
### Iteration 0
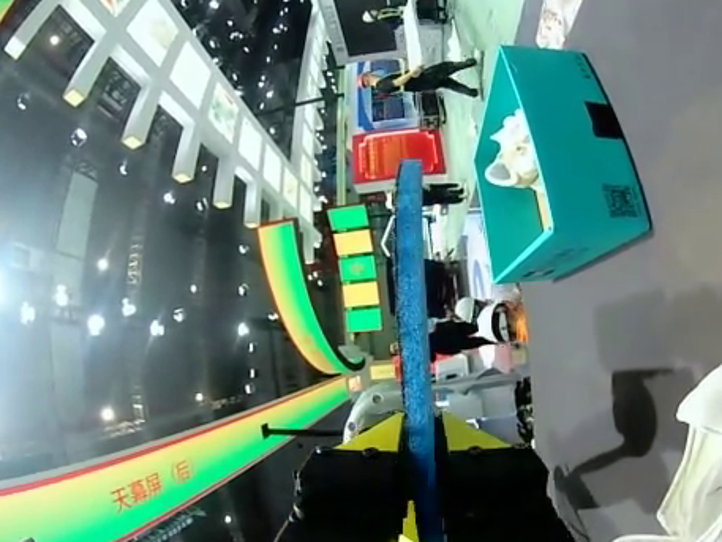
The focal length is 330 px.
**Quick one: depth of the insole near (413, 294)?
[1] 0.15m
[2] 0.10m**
2

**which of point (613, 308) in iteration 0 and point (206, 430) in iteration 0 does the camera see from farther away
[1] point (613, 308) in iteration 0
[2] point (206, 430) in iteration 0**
2


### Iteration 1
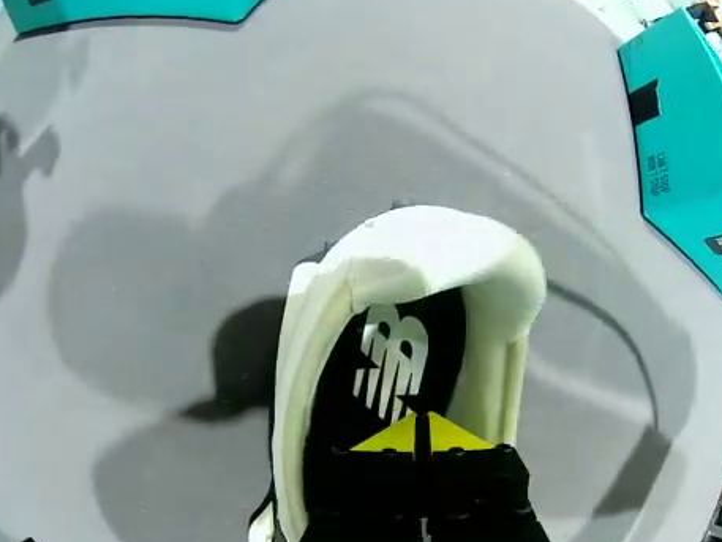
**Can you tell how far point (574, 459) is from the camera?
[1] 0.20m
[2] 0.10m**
1

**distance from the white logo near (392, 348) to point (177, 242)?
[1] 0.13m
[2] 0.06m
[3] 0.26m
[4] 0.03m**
1

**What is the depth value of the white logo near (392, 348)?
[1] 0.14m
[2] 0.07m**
1


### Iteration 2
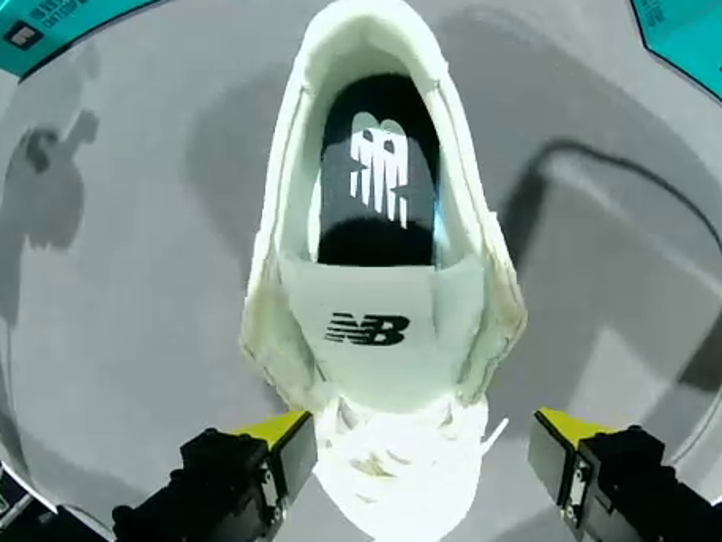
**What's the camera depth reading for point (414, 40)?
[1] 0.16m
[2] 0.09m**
2

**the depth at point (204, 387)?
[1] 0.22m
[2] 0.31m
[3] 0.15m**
1


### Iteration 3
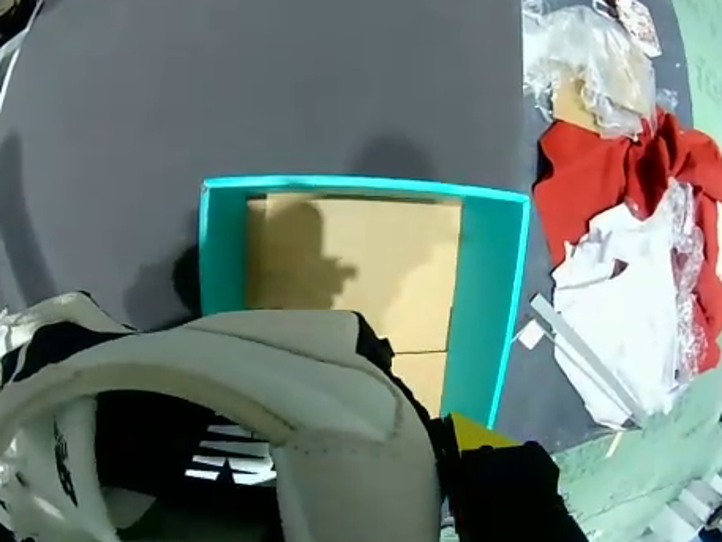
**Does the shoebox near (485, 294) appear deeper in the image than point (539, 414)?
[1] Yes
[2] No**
2

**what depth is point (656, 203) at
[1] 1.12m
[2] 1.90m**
1

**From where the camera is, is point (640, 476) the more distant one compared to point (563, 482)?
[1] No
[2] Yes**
2

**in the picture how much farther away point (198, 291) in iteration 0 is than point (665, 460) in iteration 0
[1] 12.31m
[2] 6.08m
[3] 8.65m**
2


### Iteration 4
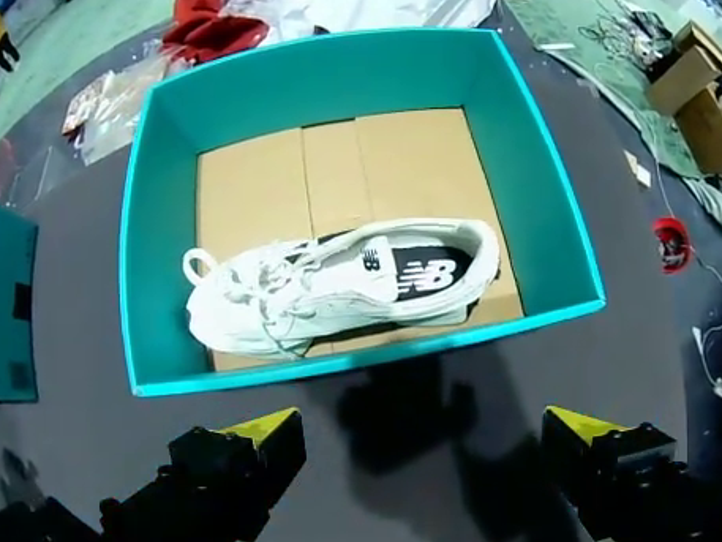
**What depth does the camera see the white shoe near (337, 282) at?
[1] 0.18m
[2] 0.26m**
2

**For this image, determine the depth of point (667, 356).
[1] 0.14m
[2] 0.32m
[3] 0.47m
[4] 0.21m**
2

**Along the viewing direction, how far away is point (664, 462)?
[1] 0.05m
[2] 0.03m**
1


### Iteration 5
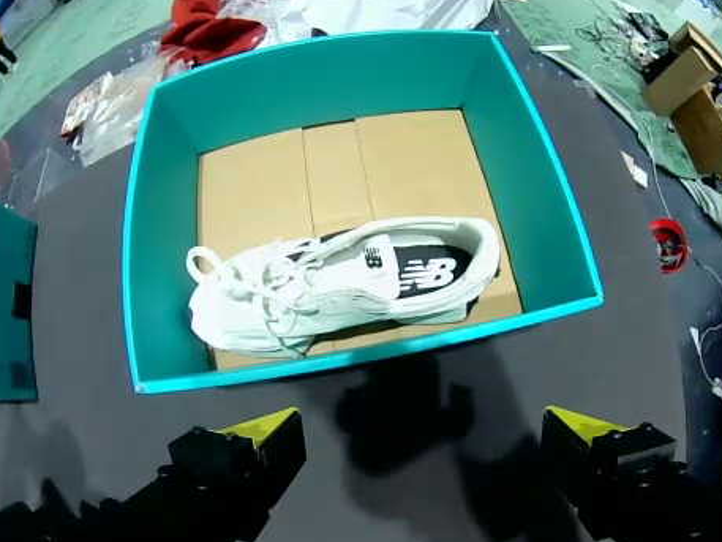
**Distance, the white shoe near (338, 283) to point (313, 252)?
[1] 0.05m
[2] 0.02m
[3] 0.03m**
3

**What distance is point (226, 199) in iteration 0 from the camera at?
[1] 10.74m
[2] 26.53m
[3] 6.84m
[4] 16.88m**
3

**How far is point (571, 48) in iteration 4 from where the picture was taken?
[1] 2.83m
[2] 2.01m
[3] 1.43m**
3

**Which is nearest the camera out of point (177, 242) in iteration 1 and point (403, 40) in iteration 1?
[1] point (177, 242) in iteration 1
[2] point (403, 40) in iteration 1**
1

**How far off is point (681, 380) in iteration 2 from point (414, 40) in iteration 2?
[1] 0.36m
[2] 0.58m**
1

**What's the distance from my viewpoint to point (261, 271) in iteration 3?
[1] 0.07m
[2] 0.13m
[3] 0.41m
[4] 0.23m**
3

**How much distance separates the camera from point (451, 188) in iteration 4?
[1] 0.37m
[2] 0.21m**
1

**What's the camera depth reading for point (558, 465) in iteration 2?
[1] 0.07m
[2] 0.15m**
1

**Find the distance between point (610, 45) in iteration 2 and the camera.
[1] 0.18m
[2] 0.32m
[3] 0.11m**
1

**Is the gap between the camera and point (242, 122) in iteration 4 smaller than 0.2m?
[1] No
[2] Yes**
1

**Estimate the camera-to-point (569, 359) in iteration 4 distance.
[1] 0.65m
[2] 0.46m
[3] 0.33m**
3

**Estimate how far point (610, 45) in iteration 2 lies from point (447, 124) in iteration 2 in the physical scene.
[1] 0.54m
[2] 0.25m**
2

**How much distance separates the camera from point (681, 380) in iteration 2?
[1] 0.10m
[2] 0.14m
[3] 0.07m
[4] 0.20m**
4

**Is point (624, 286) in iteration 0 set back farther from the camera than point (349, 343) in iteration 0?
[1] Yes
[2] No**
2

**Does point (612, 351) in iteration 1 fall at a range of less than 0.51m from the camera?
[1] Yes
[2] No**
1

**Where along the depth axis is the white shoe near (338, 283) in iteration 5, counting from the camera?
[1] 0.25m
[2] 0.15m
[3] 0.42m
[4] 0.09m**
1

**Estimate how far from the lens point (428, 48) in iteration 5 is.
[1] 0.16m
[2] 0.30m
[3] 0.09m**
2

